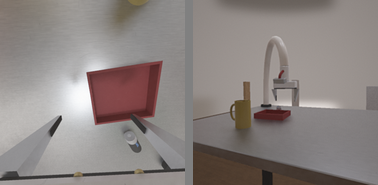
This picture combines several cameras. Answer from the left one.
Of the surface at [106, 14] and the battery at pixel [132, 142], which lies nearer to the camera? The surface at [106, 14] is closer.
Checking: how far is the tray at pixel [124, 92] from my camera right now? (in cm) 18.9 cm from the camera.
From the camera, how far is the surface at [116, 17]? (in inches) That's 5.6 in.
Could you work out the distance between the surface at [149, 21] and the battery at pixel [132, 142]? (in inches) Best guess: 11.9 in.
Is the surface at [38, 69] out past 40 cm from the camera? No.
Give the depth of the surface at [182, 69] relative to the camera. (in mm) Its depth is about 178 mm.
